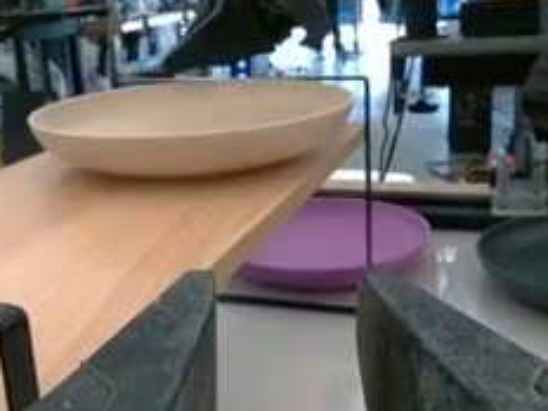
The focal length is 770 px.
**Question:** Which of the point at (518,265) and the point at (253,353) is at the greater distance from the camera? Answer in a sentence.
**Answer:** In this photo, of the point at (518,265) and the point at (253,353), the more distant one is the point at (518,265).

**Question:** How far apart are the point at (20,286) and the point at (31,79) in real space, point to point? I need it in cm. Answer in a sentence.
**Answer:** distance from the point at (20,286) to the point at (31,79) is roughly 437.1 cm

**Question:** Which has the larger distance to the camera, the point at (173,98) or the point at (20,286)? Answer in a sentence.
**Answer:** Between the point at (20,286) and the point at (173,98), the one that lies farther from the camera is the point at (173,98).

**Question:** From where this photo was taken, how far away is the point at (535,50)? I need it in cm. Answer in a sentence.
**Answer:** The camera is separated from the point at (535,50) by 103.0 cm.

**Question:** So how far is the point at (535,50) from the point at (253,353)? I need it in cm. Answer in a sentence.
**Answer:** The direct distance between the point at (535,50) and the point at (253,353) works out to 68.4 cm.

